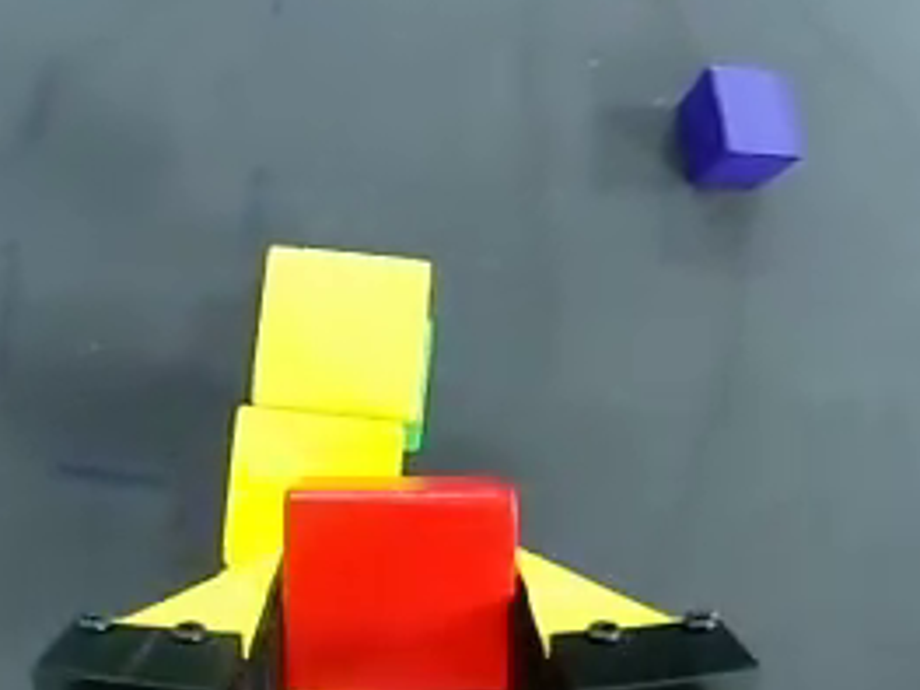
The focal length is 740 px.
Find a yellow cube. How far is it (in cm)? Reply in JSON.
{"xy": [341, 352], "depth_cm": 13.5}
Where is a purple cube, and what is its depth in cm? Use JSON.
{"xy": [736, 110], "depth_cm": 21.1}
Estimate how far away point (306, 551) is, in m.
0.093
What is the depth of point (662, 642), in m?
0.075
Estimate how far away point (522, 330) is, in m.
0.225
